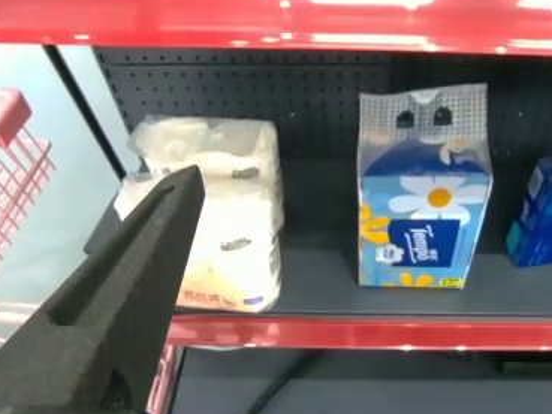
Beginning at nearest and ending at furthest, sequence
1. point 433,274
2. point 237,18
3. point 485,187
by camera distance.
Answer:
1. point 237,18
2. point 485,187
3. point 433,274

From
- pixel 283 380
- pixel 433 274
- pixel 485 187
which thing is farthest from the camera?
pixel 283 380

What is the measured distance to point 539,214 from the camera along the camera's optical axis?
53.9cm

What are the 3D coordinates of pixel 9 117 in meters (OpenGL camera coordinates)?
(-0.296, 0.102, -0.612)

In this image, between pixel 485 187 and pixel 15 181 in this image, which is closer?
pixel 485 187

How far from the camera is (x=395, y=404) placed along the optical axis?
0.900 metres

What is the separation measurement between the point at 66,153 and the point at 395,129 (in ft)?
4.415

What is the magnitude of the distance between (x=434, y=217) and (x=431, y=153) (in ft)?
0.234

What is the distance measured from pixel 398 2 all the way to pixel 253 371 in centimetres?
83.0

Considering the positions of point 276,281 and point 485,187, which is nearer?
point 485,187

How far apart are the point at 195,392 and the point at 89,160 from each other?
883 millimetres

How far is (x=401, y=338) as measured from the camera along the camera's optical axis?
594 millimetres

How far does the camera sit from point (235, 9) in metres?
0.315

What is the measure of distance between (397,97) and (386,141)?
5.0 cm

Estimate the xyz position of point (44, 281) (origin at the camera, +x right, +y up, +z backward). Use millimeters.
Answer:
(-544, -179, -1290)

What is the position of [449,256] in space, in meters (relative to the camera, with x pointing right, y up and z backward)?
(0.202, -0.058, -0.553)

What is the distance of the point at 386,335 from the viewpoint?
596mm

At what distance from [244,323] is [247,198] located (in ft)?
0.570

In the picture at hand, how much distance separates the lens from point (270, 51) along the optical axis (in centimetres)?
66.3

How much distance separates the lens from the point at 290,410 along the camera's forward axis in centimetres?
92.7

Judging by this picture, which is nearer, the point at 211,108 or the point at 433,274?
the point at 433,274

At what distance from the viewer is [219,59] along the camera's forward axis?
684 millimetres

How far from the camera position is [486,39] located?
293 mm
